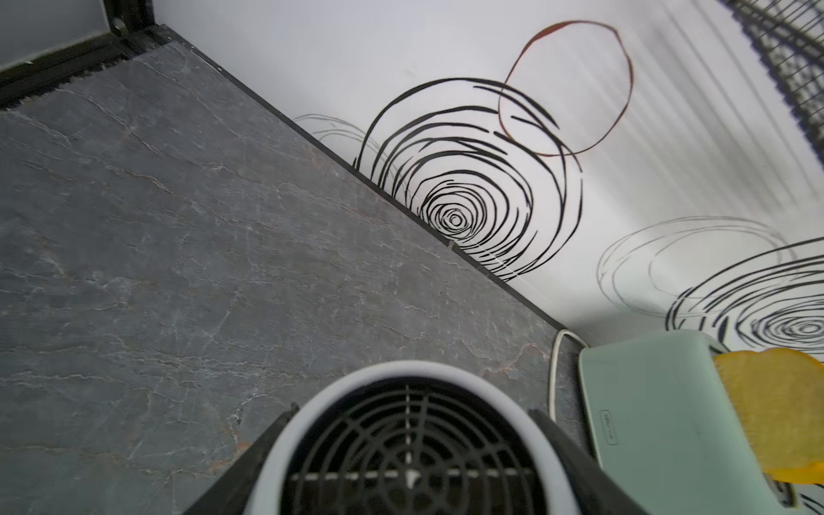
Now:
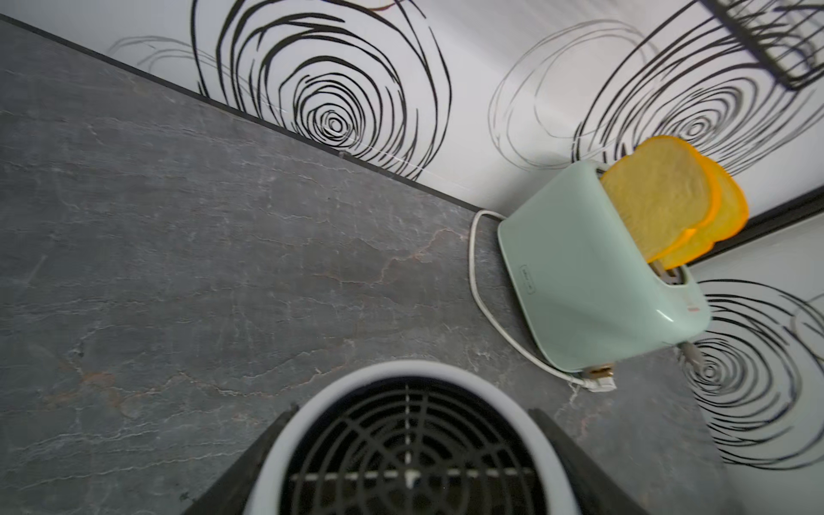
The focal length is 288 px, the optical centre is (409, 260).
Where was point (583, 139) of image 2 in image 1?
[687, 300]
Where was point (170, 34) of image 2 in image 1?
[352, 122]
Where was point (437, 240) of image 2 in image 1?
[524, 356]
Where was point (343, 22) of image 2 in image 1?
[505, 154]
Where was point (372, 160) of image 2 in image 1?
[474, 255]
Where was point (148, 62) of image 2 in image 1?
[322, 134]
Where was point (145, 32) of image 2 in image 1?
[334, 115]
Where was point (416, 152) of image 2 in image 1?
[518, 261]
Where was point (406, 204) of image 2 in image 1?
[501, 311]
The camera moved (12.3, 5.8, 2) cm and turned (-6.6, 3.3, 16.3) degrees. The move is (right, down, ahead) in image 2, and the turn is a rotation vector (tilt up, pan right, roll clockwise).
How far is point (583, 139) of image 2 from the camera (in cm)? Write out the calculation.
Match in image 1: (687, 300)
Lens distortion: small
Corrected for the turn = (687, 300) rotated by (6.6, -3.3, -16.3) degrees = (654, 192)
Disparity in x = 654 - 583 = 71 px
Pixels from centre = 654 - 409 = 245 px
Depth = (focal length · move right - pixels from centre · move ahead) / disparity = (288 · 12.3 - 245 · 2) / 71 = (3542.4 - 490) / 71 = 3052.4 / 71 = 43.0 cm
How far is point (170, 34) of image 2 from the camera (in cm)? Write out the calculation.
Match in image 1: (352, 122)
Lens distortion: small, but non-square pixels can throw off triangulation
Depth ≈ 31.5 cm
